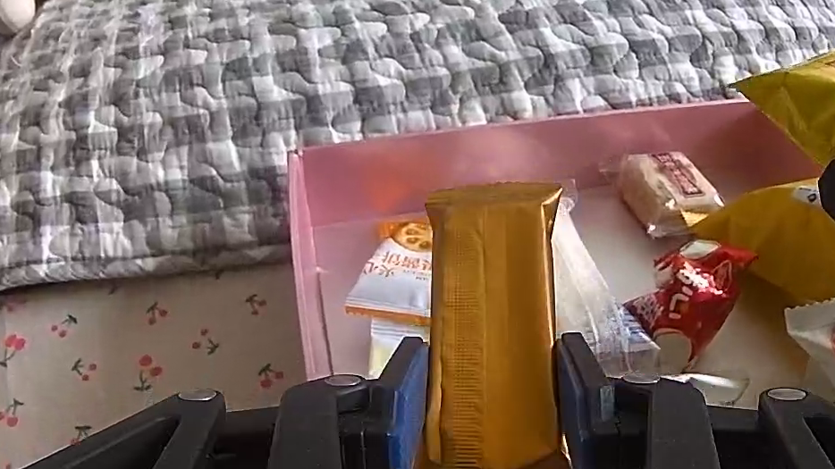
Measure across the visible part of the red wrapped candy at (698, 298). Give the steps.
Actual size: about 3.4 cm
Endpoints: (655, 269), (727, 318)
Size in pixels = sqrt((727 - 655)^2 + (318 - 269)^2) = 87 px
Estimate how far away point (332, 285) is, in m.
0.28
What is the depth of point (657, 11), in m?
0.38
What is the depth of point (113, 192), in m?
0.28
